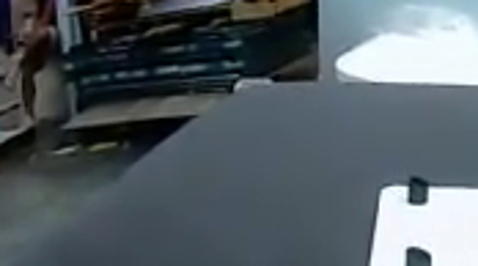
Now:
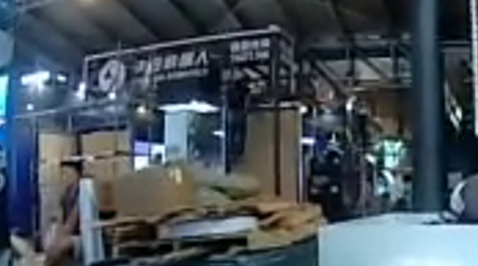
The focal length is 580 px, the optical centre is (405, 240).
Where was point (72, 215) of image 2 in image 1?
[48, 6]
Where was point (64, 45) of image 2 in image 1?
out of view
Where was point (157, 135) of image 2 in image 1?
out of view
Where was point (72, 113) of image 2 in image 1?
out of view
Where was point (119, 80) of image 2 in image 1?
out of view
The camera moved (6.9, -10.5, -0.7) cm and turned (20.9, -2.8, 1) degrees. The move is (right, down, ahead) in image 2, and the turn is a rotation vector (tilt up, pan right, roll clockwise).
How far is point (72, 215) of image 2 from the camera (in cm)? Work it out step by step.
Same point in image 1: (48, 6)
Lens distortion: too large to triangulate
Depth by eye ≈ 310.6 cm
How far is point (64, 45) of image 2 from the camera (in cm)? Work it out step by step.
Same point in image 1: out of view, so can't triangulate
Depth by eye ≈ 510.6 cm
